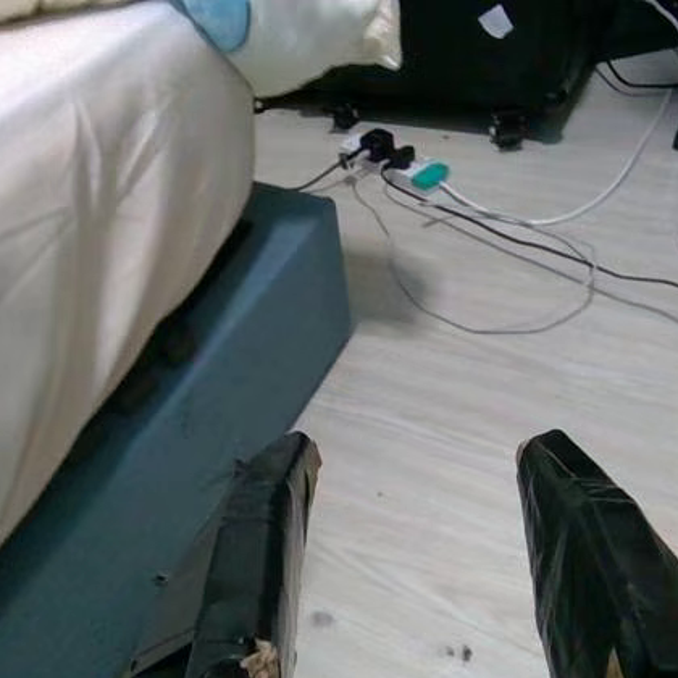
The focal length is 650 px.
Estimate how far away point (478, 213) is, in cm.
93.4
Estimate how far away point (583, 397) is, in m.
0.705
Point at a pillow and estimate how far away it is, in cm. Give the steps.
Location: (301, 39)
Edge pixels: (221, 48), (399, 48)
Size in the image = 399 − 221 = 178 px
Real size ≈ 13.2 cm
Depth = focal length × real size / size in the image = 650 × 13.2 / 178 = 48.2 cm
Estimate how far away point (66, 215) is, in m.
0.386
